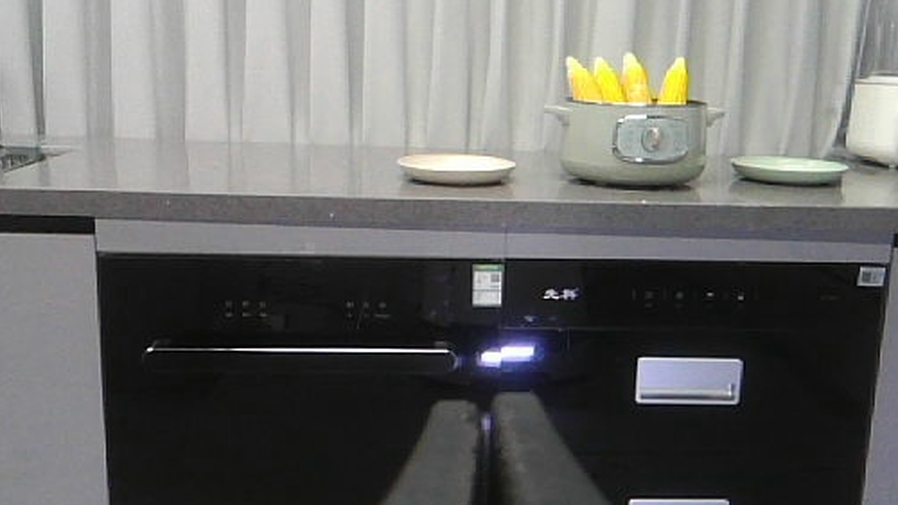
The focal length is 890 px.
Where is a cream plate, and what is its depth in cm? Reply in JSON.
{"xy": [455, 169], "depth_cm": 139.1}
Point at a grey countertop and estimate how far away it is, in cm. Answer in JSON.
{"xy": [501, 193], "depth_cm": 129.5}
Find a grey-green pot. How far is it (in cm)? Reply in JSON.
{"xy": [634, 142], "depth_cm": 137.7}
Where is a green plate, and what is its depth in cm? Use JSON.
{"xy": [787, 169], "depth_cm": 149.7}
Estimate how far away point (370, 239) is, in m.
1.242
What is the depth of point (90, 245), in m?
1.261
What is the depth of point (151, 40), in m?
1.824
